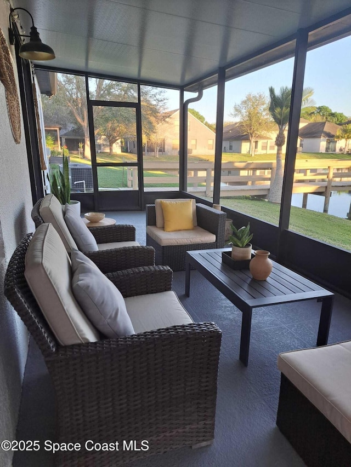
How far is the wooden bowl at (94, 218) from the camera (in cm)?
370.5
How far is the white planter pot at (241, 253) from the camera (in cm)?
239.1
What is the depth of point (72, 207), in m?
4.900
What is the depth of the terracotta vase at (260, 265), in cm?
217.4
